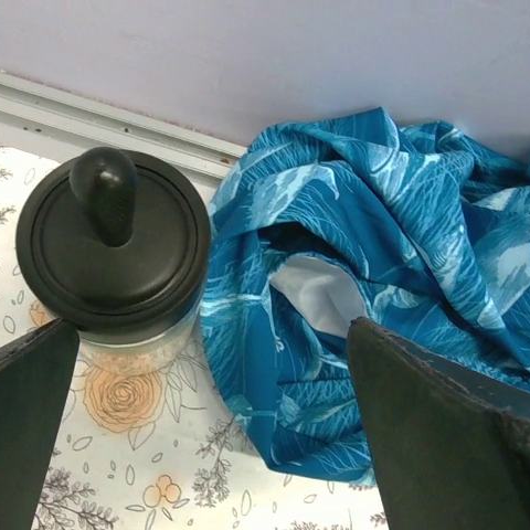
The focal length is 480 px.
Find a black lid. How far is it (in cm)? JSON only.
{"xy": [115, 229], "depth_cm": 13.4}
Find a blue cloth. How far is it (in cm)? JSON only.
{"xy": [505, 256], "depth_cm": 23.6}
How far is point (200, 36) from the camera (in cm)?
27.0
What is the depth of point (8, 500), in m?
0.10
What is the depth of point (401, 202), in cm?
23.1
